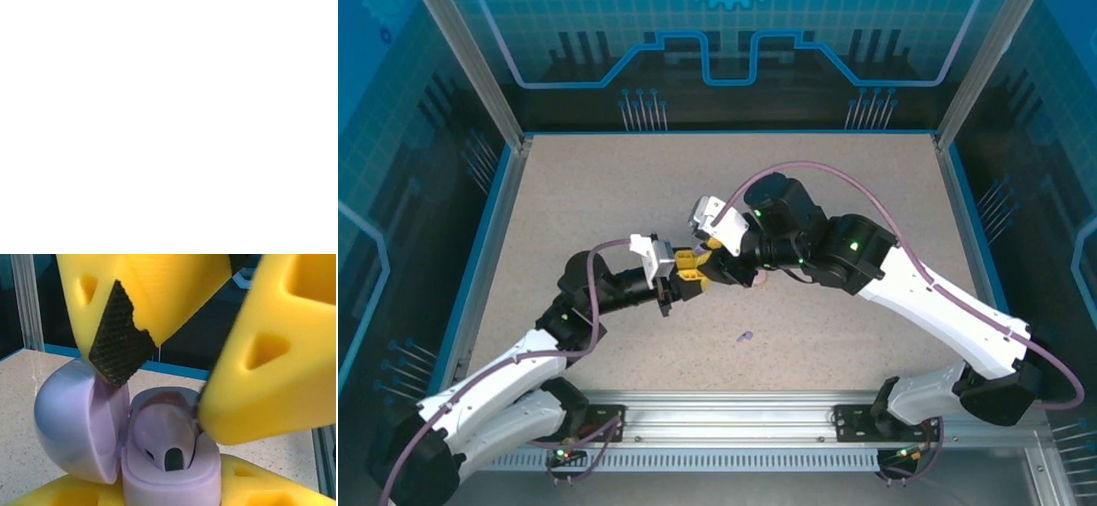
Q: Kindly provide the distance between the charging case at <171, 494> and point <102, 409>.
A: 2.0 centimeters
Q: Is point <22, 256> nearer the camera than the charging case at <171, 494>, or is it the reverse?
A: the charging case at <171, 494>
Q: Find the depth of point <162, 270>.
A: 6.9 centimeters
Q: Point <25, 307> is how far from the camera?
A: 85.0 centimeters
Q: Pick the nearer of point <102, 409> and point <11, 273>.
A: point <102, 409>
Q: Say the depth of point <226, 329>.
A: 74.0 centimeters
